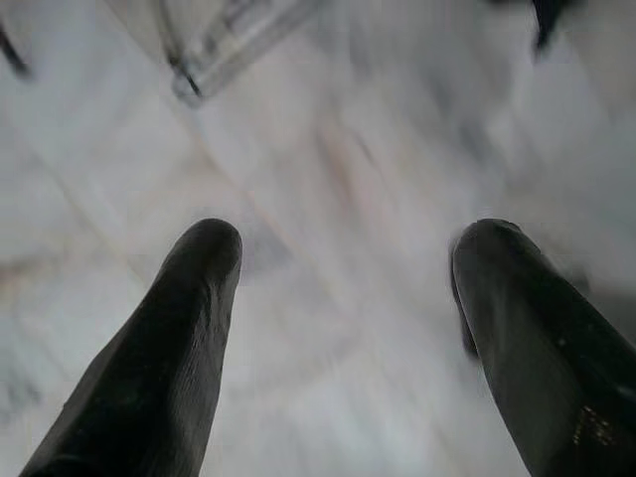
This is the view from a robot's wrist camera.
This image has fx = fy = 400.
[request] How far is it from the spot at pixel (15, 109) over to the spot at pixel (431, 392)? I need it in centimetres.
[reply] ~94.6 centimetres
[request] Depth-wise, how much farther is the spot at pixel (6, 253) than the spot at pixel (321, 140)? I need it in centimetres.
[reply] ~15.5 centimetres
[request] Which one is closer up, the spot at pixel (431, 392) or the spot at pixel (15, 109)?
[reply] the spot at pixel (431, 392)
